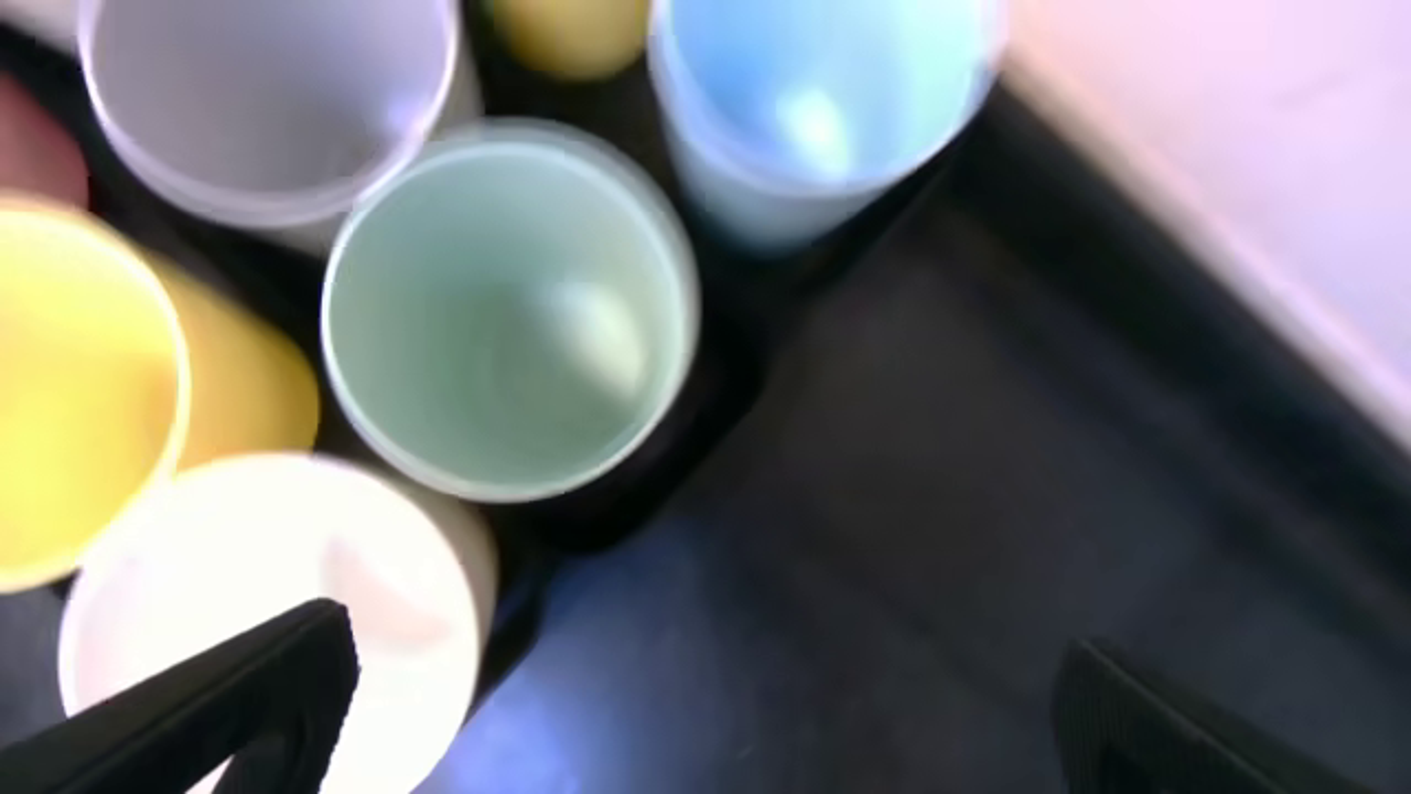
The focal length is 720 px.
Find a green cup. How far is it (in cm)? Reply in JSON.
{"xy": [510, 312], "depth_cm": 23.9}
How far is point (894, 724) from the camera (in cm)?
24.3
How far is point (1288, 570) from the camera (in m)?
0.257
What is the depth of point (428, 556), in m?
0.149
